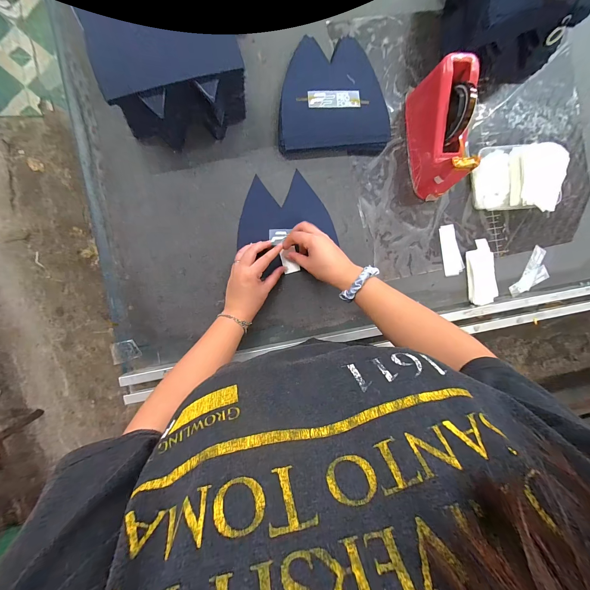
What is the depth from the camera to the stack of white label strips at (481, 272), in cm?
54.0
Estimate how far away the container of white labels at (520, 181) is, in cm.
52.1
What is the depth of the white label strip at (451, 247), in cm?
53.5
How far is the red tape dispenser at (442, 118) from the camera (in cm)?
47.1
